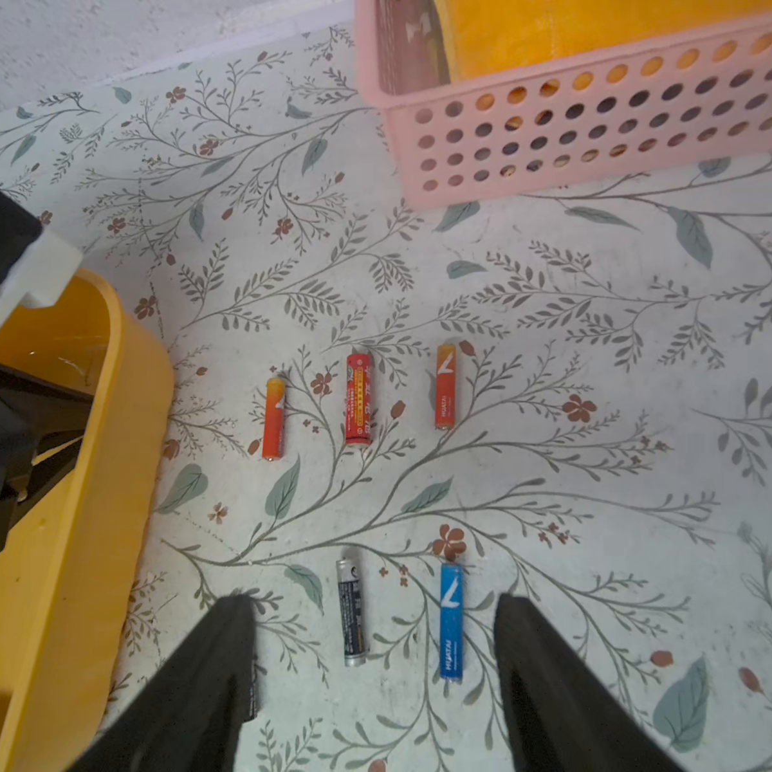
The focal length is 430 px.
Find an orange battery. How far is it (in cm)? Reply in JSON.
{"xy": [276, 390], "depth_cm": 24.9}
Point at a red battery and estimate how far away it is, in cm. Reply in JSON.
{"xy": [358, 363], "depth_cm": 24.0}
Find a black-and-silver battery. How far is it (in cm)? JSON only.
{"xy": [349, 574], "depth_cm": 20.9}
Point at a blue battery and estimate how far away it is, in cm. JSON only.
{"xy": [451, 574], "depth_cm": 20.0}
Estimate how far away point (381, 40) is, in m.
0.23
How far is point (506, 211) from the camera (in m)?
0.27
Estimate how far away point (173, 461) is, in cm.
25.6
